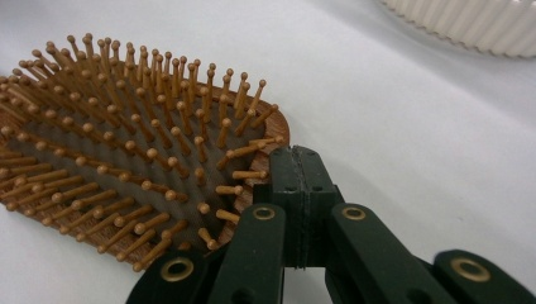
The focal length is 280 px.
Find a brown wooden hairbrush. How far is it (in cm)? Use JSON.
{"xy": [137, 145], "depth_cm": 10.0}
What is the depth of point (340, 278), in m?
0.068
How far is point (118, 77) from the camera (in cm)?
10.7
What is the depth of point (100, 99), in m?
0.103
